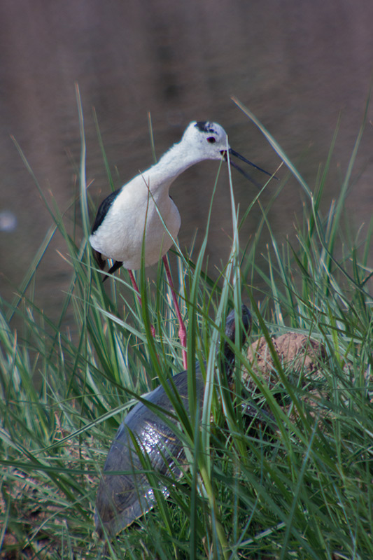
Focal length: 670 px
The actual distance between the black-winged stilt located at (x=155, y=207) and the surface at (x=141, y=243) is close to 4.6 centimetres.
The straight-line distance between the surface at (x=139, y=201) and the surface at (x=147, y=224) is 2.9 centimetres.
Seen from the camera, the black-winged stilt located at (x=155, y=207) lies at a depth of 77.7 centimetres.
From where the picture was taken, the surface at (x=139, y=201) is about 78.1 centimetres away.
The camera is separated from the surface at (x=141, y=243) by 78.8 centimetres.
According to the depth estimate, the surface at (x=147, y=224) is 77.7 centimetres from the camera.
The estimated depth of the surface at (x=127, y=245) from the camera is 80.0 centimetres.
